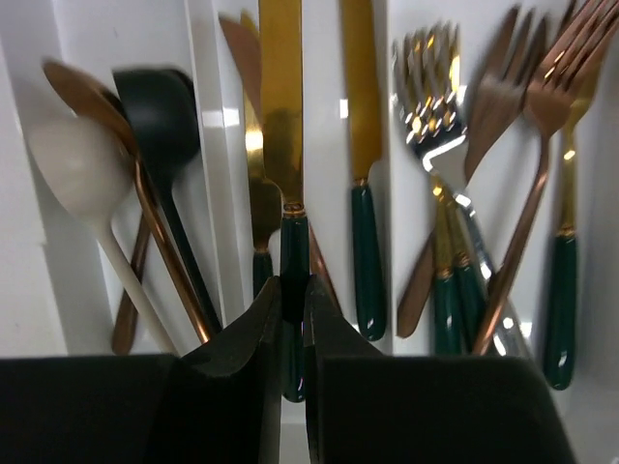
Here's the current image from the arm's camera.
Prompt: depth from camera for the surface at <19, 82>
Response: Its depth is about 0.165 meters.

Prompt: i need the depth for the surface at <60, 247>
Response: Its depth is about 0.183 meters.

Prompt: How far into the scene is the surface at <130, 212>, counting from the camera?
Response: 0.205 meters.

